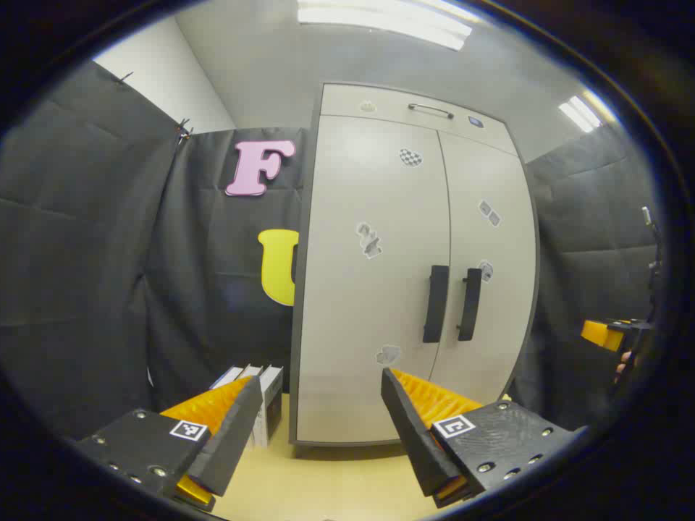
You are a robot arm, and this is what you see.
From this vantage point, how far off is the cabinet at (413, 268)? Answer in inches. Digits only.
15.7
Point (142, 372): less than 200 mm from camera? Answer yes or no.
No
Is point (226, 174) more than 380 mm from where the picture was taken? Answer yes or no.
Yes
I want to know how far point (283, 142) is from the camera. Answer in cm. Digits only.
95.7
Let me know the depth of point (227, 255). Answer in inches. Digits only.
33.0
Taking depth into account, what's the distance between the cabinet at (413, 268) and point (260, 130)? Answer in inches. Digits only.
43.1
